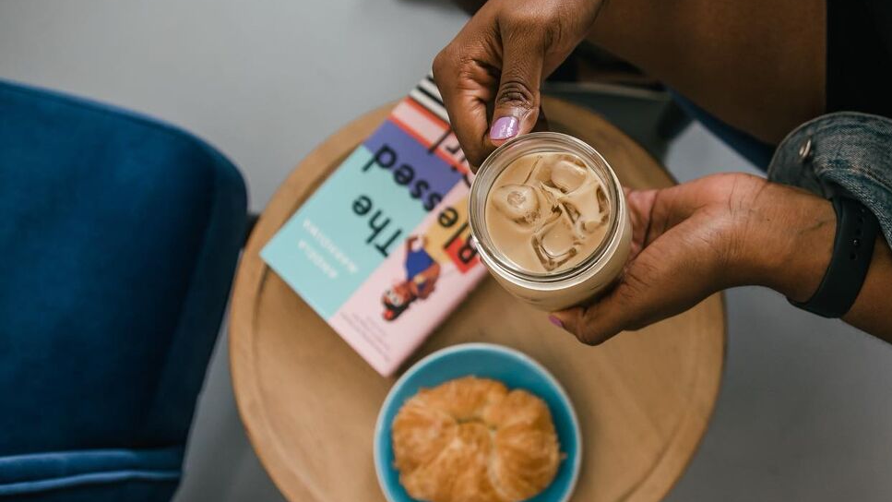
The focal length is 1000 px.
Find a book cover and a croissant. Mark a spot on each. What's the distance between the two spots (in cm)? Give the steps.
Book cover: pixel (386, 235), depth ≈ 73.1 cm
Croissant: pixel (474, 447), depth ≈ 67.7 cm
Difference across the image ≈ 15.6 cm
Depth difference = 73.1 - 67.7 = 5.4 cm
Distance = √(difference across the image² + depth difference²) = √(15.6² + 5.4²) = 16.5 cm
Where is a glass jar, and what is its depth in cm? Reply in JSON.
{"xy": [563, 278], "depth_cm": 55.9}
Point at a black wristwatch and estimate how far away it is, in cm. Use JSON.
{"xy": [845, 260], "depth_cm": 60.4}
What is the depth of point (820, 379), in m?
0.975
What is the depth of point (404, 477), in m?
0.682
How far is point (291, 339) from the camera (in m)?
0.740
